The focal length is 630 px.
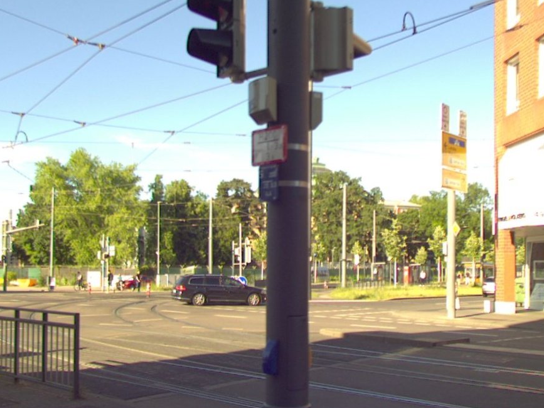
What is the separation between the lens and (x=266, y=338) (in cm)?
1454

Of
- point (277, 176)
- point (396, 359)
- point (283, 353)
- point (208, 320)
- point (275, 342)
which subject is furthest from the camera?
point (208, 320)

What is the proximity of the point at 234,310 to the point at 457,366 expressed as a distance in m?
17.6

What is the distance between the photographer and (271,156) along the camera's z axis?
3407mm

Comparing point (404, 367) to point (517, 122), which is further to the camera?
point (517, 122)

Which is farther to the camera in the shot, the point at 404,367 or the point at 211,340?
the point at 211,340

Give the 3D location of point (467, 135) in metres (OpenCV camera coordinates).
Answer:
(7.23, -2.40, 23.57)

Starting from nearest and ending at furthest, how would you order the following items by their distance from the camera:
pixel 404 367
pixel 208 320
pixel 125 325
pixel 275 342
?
pixel 404 367 < pixel 275 342 < pixel 125 325 < pixel 208 320

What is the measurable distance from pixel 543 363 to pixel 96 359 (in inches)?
295

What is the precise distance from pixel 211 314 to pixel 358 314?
6.41m

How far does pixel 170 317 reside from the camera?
21138 millimetres

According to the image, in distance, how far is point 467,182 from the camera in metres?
23.3

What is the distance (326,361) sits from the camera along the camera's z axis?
10.4 m

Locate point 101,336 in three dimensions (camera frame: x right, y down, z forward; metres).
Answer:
(-3.99, 3.01, 14.36)

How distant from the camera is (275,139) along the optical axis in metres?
3.41

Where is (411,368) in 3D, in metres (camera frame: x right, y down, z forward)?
(2.23, 2.54, 9.84)

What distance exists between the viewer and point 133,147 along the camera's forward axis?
24.8 meters

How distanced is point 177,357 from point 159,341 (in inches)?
103

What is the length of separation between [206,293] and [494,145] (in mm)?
13888

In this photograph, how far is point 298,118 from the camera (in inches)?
136

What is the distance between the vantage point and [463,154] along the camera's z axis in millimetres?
23244

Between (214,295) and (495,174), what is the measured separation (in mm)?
13462

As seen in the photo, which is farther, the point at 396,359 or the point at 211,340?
the point at 211,340
